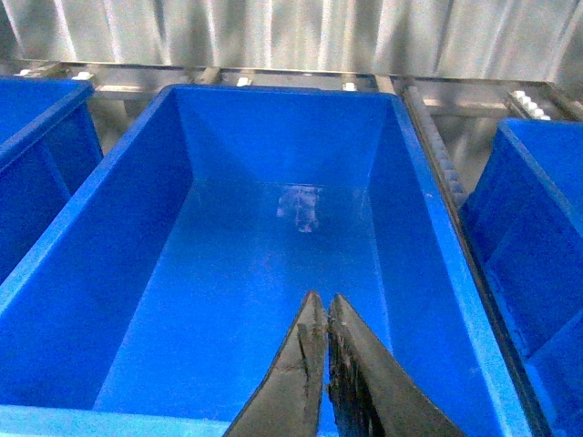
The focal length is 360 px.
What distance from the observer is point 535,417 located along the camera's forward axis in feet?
0.968

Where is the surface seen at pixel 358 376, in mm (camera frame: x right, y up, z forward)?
(14, -32, 75)

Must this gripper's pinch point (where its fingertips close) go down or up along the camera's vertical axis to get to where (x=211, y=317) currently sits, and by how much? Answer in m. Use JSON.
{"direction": "down", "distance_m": 0.094}

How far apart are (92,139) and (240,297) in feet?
1.107

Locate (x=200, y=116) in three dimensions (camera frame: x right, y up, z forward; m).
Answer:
(-0.152, 0.182, 0.611)

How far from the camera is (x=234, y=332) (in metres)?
0.435

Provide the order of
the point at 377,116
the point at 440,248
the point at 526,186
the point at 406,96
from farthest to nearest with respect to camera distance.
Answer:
the point at 406,96, the point at 377,116, the point at 526,186, the point at 440,248

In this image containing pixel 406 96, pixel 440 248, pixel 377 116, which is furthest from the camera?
pixel 406 96

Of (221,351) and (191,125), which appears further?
(191,125)

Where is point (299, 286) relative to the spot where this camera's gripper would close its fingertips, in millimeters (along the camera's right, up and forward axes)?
(2, -63, 395)

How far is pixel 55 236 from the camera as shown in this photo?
30.4 centimetres

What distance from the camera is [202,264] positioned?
51.9cm

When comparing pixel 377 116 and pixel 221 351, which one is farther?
pixel 377 116

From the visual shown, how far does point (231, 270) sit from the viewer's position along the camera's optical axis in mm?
512

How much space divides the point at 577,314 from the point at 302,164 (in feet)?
1.459

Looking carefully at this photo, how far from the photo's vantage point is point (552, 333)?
37.4cm

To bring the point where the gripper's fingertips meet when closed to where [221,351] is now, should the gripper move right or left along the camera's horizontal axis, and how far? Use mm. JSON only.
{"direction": "left", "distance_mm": 88}

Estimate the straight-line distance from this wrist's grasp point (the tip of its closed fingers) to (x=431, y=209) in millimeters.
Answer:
293

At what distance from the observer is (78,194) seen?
35.2 centimetres

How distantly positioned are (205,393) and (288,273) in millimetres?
193

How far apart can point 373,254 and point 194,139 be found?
0.361 meters

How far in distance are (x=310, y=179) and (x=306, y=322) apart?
0.594m

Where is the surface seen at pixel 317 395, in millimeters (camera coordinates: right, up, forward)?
(5, -32, 68)

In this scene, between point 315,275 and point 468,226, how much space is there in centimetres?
23.9

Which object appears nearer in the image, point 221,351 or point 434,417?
point 434,417

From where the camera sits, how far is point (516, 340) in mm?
405

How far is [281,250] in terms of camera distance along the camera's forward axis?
54.7 cm
